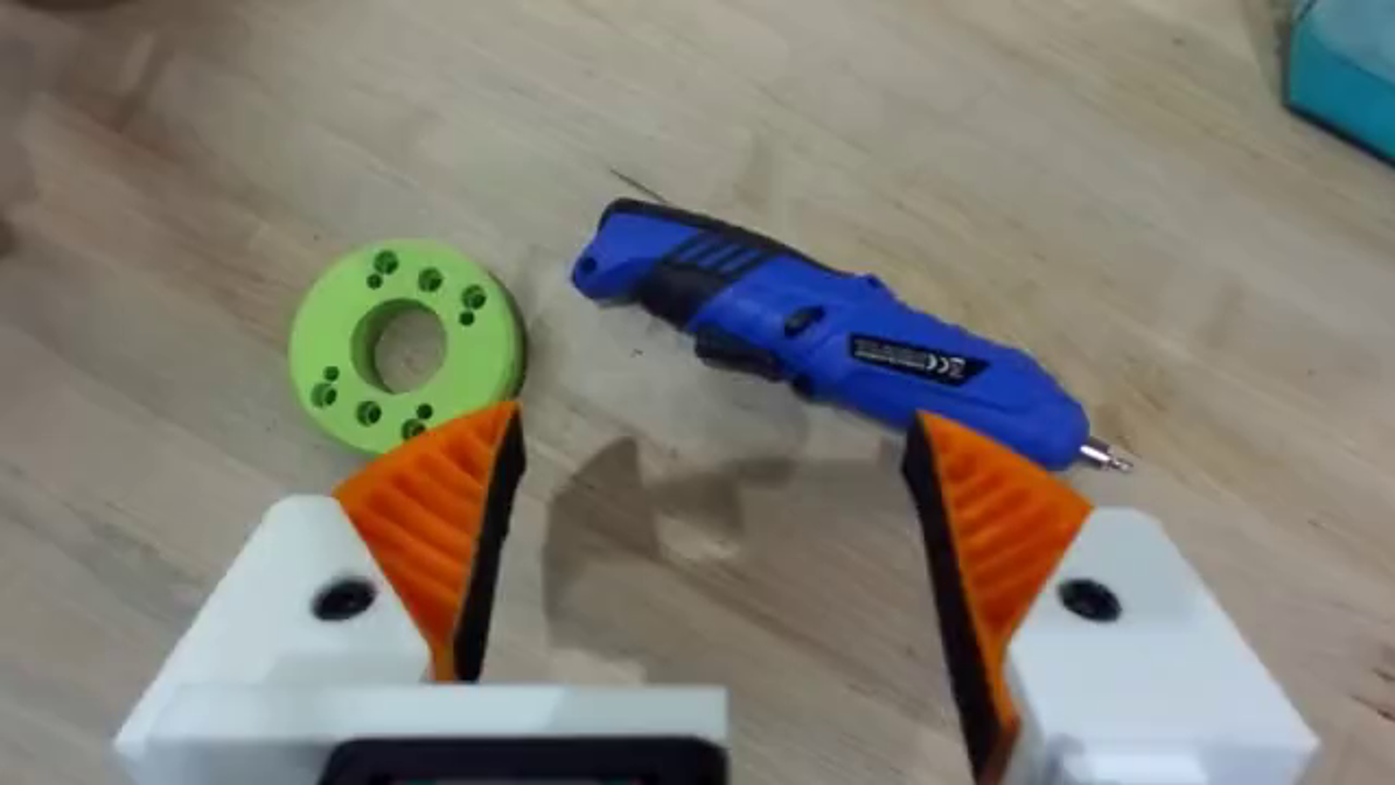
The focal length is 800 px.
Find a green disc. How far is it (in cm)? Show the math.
Pixel: (399, 275)
Opposite edges: (295, 385), (504, 292)
Apparent size = sqrt((504 - 295)^2 + (385 - 292)^2) = 229 px
True size: about 8.7 cm
Distance from the camera = focal length * true size / apparent size = 800 * 8.7 / 229 = 30.4 cm
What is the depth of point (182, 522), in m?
0.32
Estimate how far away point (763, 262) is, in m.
0.26
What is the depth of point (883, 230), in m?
0.34
